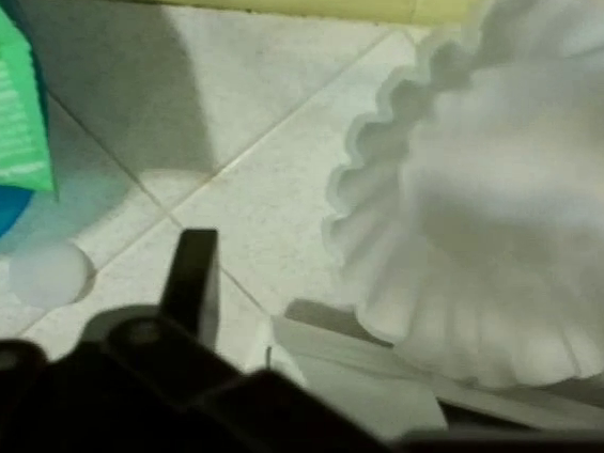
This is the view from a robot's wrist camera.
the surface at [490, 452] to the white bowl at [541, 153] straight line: 219 mm
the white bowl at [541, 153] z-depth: 297 mm
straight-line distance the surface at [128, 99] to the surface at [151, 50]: 19 mm
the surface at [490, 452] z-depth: 96 mm
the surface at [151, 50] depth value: 265 mm
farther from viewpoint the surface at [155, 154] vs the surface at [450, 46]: The surface at [155, 154]
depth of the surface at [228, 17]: 263 mm
